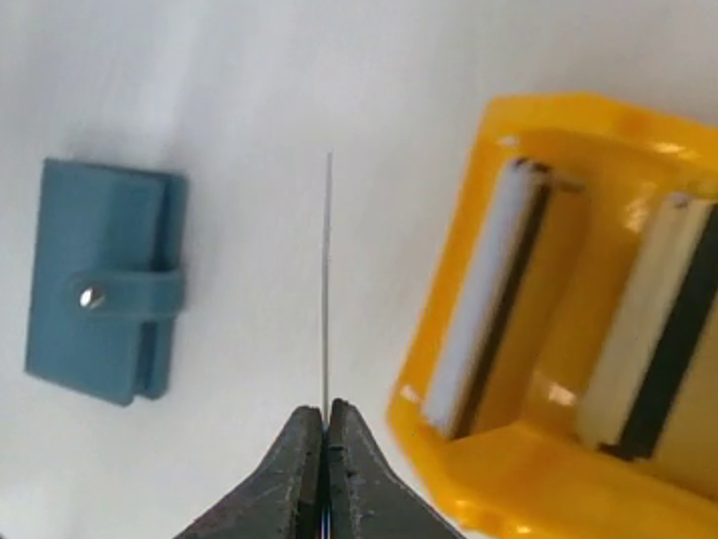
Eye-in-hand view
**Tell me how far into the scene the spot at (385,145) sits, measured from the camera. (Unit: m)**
Approx. 0.313 m

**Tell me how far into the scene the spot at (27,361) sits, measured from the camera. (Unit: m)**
Approx. 0.379 m

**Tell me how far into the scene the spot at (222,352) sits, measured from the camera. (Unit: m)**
Approx. 0.349 m

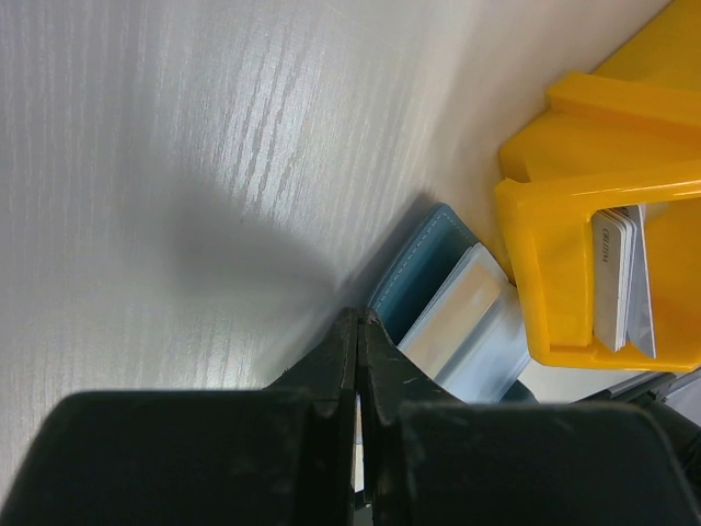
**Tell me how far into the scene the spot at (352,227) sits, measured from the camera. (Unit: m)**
Approx. 0.145 m

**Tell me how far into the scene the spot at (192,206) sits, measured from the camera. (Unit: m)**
Approx. 0.112 m

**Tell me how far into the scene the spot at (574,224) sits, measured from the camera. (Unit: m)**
Approx. 0.134 m

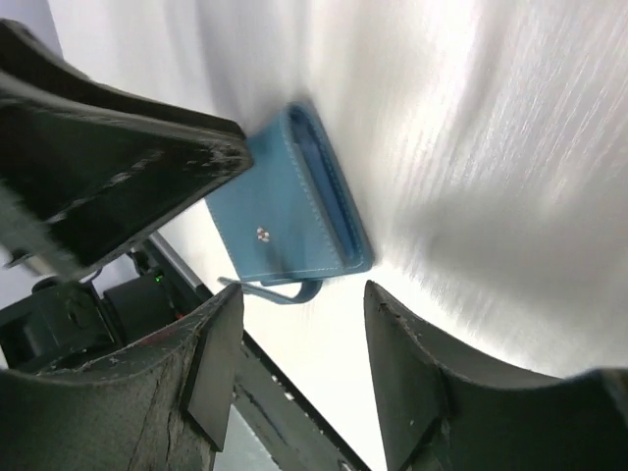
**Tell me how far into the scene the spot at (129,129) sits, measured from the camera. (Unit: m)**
Approx. 0.144 m

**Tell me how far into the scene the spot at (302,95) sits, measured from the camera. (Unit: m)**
Approx. 0.169 m

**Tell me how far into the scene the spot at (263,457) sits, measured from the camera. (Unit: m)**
Approx. 0.386 m

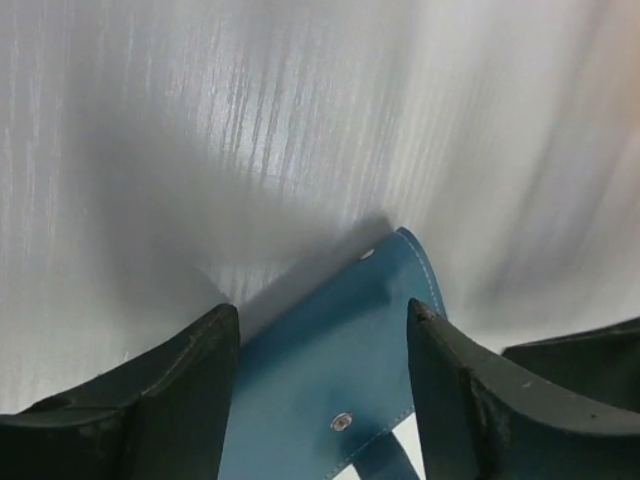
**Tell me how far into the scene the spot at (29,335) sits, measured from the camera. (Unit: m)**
Approx. 0.123 m

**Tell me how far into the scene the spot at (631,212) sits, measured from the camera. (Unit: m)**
Approx. 0.244 m

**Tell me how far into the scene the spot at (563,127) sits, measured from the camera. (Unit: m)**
Approx. 0.192 m

